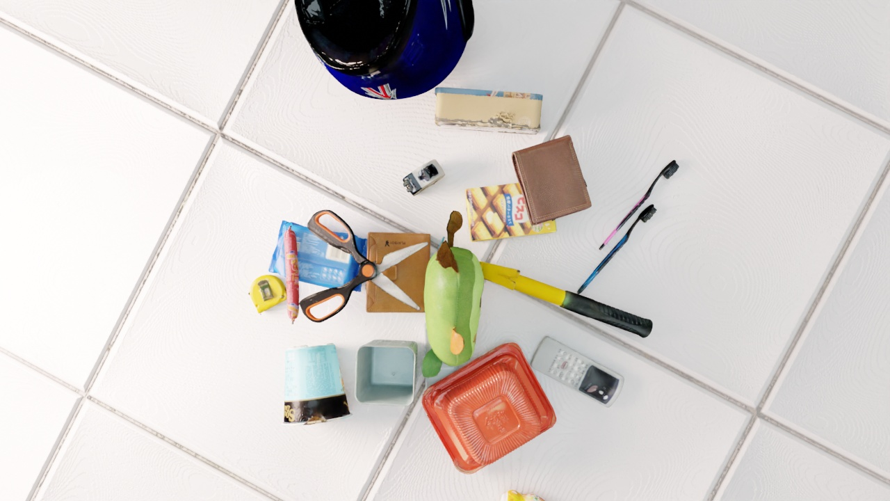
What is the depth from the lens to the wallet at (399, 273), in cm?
103.4
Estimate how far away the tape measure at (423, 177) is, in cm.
102.5
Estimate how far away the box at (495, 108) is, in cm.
101.0
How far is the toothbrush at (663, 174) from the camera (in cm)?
103.8
